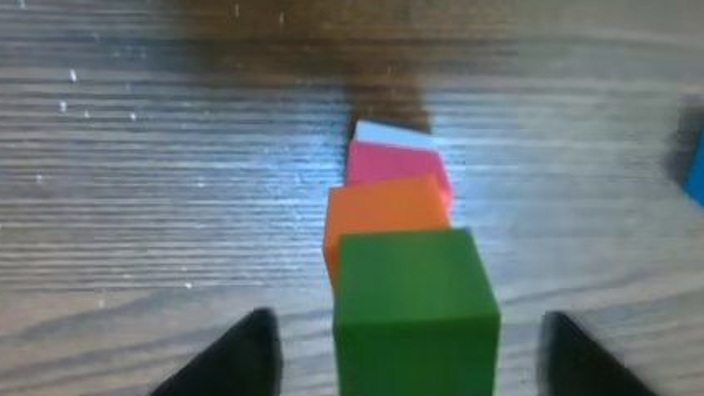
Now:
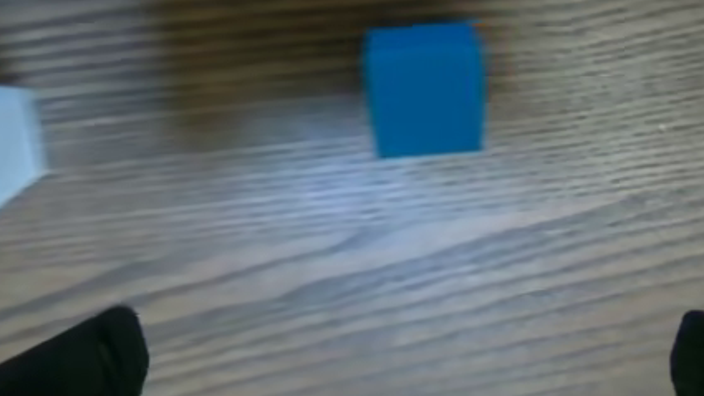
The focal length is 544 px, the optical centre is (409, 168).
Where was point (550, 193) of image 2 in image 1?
out of view
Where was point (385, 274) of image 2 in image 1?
[637, 308]
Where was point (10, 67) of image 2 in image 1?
[427, 117]
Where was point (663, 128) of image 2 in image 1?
out of view
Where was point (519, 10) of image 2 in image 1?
out of view
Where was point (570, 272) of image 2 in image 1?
out of view
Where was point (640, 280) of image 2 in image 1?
out of view
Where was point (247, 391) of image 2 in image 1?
out of view
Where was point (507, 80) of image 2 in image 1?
out of view
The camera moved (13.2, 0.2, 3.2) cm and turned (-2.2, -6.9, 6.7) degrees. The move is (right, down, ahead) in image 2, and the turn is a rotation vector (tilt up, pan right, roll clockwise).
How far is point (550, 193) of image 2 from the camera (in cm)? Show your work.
Same point in image 1: out of view, so can't triangulate
Depth by eye: about 16.5 cm
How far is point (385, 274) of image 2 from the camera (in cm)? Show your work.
Same point in image 1: (637, 308)
Lens distortion: small
With the camera's turn undone = (637, 308) rotated by (2.2, 6.9, -6.7) degrees = (731, 261)
Parallax in x = 731 - 385 = 346 px
Pixels from centre = 731 - 409 = 322 px
Depth = (focal length * move right - pixels from centre * move ahead) / parallax = (544 * 13.2 - 322 * 3.2) / 346 = (7180.8 - 1030.4) / 346 = 6150.4 / 346 = 17.8 cm
